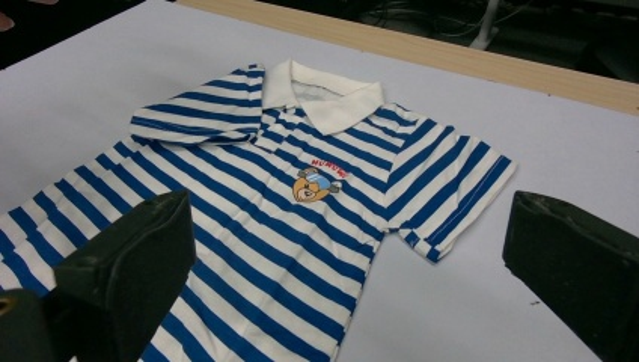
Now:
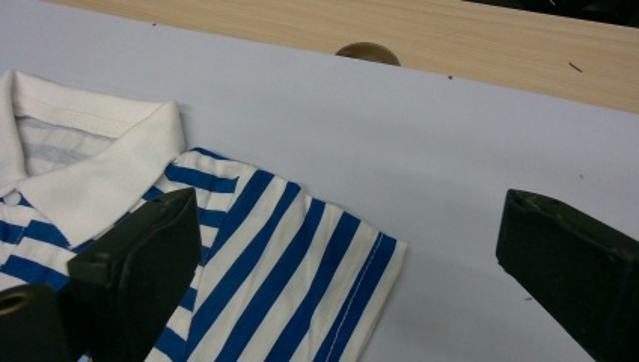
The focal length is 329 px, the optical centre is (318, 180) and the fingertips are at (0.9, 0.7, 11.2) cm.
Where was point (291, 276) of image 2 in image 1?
[447, 166]
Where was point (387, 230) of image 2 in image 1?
[505, 157]
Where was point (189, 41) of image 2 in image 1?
[384, 60]
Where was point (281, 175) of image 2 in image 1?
[441, 123]
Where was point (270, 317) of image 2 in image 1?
[434, 181]
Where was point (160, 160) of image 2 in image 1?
[374, 104]
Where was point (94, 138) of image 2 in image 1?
[332, 93]
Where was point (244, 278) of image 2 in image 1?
[420, 163]
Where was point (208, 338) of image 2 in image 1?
[398, 185]
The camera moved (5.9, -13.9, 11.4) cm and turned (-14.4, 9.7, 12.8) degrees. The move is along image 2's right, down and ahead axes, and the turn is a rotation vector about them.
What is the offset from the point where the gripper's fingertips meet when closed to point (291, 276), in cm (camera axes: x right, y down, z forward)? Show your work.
Match in image 1: (447, 166)
Lens distortion: small
With the camera's turn undone = (447, 166) rotated by (14.4, -9.7, -12.8) degrees = (376, 61)
Shift in y = 61 - 276 = -215 px
Pixels from centre = 61 - 180 = -119 px
Depth = (focal length × move down - pixels from centre × move ahead) / shift = (329 × (-13.9) - (-119) × 11.4) / (-215) = (-4573.1 - (-1356.6)) / (-215) = -3216.5 / (-215) = 15.0 cm
Right of the camera = (x - centre x) × depth / focal length = (291 - 318) × 15.0 / 329 = -1.2 cm
Down from the camera = (y - centre y) × depth / focal length = (276 - 180) × 15.0 / 329 = 4.4 cm
From the fingertips = (right, down, depth) - fingertips = (-1.2, 4.4, 15.0) - (0.9, 0.7, 11.2) = (-2.1, 3.7, 3.8) cm
Would closing now pinch that exact spot? no
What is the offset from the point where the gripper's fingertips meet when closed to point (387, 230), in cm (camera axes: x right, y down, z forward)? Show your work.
Match in image 1: (505, 157)
Lens distortion: small
With the camera's turn undone = (505, 157) rotated by (14.4, -9.7, -12.8) degrees = (428, 41)
Shift in y = 41 - 230 = -189 px
Pixels from centre = 41 - 180 = -139 px
Depth = (focal length × move down - pixels from centre × move ahead) / shift = (329 × (-13.9) - (-139) × 11.4) / (-189) = (-4573.1 - (-1584.6)) / (-189) = -2988.5 / (-189) = 15.8 cm
Right of the camera = (x - centre x) × depth / focal length = (387 - 318) × 15.8 / 329 = 3.3 cm
Down from the camera = (y - centre y) × depth / focal length = (230 - 180) × 15.8 / 329 = 2.4 cm
From the fingertips = (right, down, depth) - fingertips = (3.3, 2.4, 15.8) - (0.9, 0.7, 11.2) = (2.4, 1.7, 4.6) cm
Would closing now pinch that exact spot? no
